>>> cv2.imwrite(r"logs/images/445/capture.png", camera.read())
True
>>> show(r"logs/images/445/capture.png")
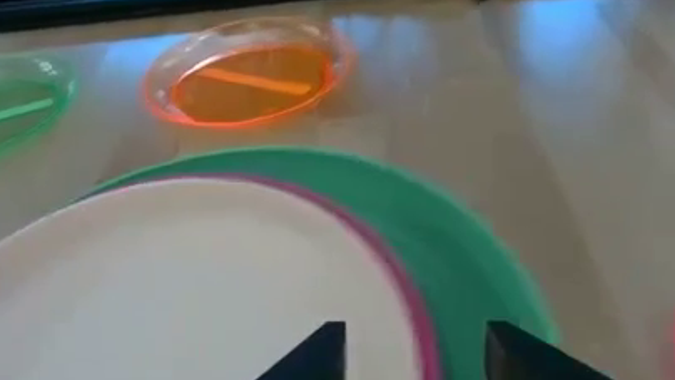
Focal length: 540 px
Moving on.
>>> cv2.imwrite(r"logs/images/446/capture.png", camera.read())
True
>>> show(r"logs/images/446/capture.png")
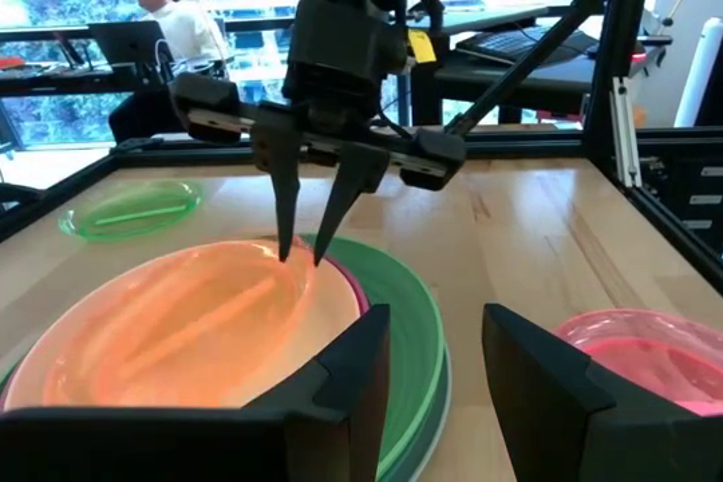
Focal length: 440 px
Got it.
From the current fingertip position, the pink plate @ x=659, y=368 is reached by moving 16.7 centimetres right, 12.1 centimetres down and 14.8 centimetres forward.
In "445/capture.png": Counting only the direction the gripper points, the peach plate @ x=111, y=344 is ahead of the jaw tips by 8.9 centimetres.
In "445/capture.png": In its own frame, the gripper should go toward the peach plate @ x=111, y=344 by 11.0 centimetres left and 5.2 centimetres down.
